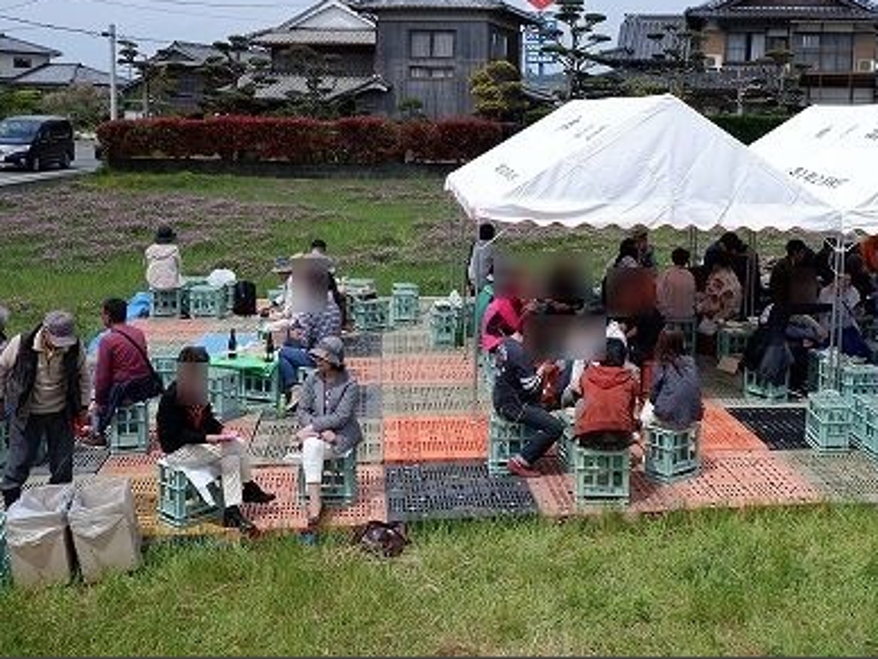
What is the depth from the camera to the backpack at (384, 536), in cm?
661.7
